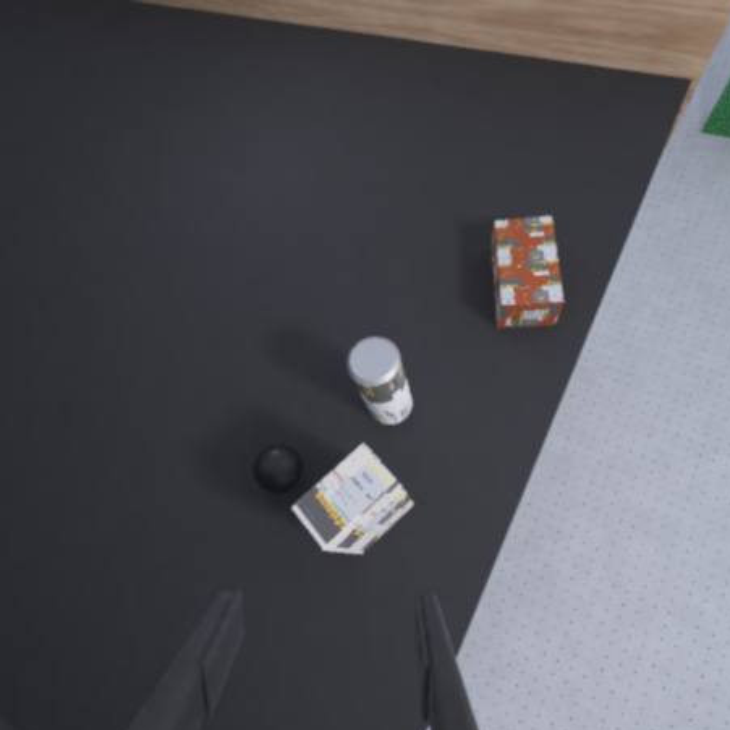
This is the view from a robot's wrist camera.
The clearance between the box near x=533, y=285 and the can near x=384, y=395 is 5.6 in.
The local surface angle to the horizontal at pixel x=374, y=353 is 0 deg.
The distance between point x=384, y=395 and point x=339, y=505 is 5.2 in.
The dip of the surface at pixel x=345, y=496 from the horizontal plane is 0 deg.
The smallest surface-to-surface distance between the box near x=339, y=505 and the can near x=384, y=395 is 2.4 in.
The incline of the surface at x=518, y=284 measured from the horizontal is 0 deg.
